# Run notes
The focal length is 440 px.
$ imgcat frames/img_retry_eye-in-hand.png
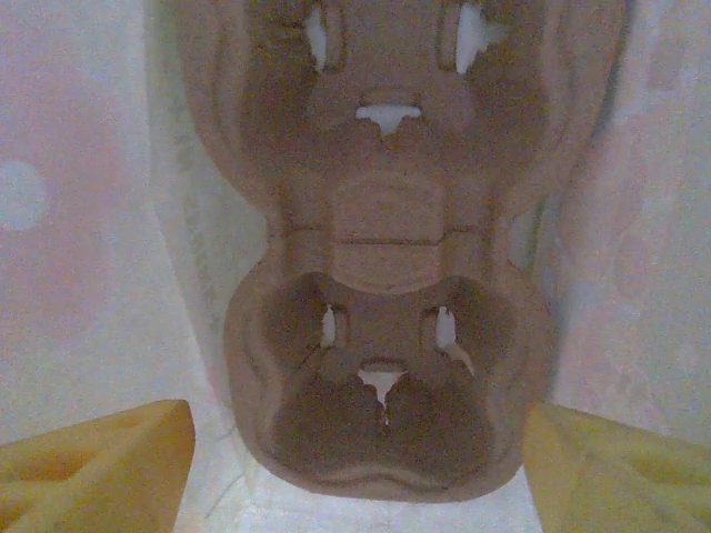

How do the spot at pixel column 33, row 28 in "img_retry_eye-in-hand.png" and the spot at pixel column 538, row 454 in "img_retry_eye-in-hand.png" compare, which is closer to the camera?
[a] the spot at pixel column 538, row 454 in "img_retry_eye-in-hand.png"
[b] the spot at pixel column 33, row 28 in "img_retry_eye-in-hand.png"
a
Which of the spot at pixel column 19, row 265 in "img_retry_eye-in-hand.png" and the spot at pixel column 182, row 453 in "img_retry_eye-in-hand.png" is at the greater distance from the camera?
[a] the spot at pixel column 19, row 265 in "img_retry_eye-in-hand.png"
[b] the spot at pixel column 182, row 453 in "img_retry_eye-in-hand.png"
a
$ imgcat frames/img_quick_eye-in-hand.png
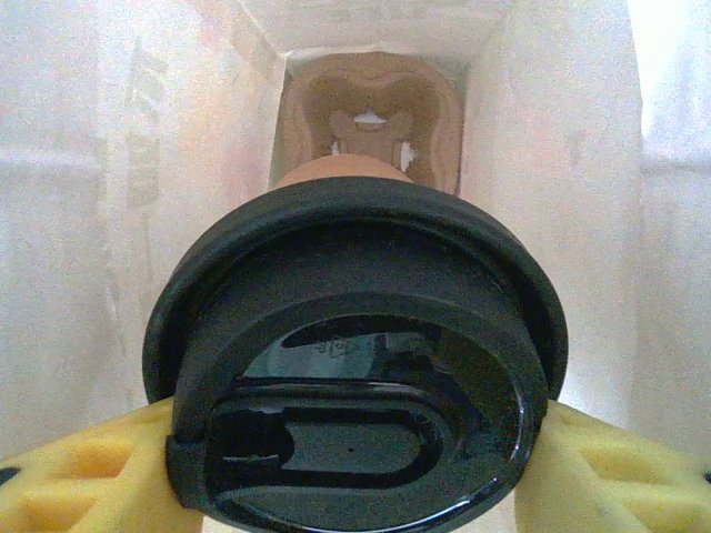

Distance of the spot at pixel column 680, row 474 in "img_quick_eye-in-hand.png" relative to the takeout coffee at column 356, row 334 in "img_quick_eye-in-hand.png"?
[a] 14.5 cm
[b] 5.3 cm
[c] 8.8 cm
b
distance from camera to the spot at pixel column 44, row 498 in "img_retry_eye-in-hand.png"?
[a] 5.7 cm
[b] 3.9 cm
a
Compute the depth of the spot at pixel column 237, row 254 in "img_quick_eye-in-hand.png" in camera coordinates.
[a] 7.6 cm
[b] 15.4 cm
a
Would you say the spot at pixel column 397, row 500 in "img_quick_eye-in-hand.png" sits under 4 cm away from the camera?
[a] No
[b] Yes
a
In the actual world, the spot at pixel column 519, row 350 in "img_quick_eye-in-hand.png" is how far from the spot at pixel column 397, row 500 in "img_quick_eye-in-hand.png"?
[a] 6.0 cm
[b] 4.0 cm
b
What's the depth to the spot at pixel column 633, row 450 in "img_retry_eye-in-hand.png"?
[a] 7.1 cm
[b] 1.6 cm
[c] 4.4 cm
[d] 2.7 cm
a
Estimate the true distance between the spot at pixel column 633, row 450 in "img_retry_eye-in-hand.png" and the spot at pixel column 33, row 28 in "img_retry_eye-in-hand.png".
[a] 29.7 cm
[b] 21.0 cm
b
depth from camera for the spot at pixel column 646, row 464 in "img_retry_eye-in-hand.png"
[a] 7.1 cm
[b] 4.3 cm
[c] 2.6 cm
a
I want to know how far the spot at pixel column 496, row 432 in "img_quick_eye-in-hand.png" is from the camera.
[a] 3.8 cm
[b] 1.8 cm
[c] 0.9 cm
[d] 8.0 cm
d
